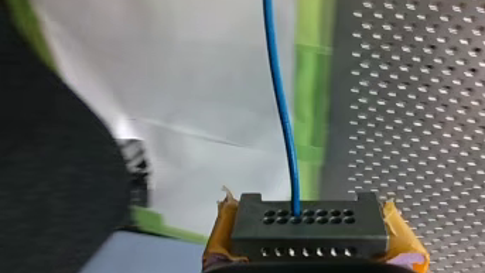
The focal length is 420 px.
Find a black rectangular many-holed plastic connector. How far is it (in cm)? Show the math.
Position in the image: (338, 232)
Edges: (233, 228), (385, 226)
Size in pixels = sqrt((385 - 233)**2 + (228 - 226)**2) = 152 px
True size ~ 4.1 cm
Distance from the camera = focal length * true size / size in pixels = 420 * 4.1 / 152 = 11.3 cm
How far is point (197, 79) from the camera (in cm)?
54.5
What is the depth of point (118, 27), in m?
0.539
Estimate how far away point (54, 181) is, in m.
0.576
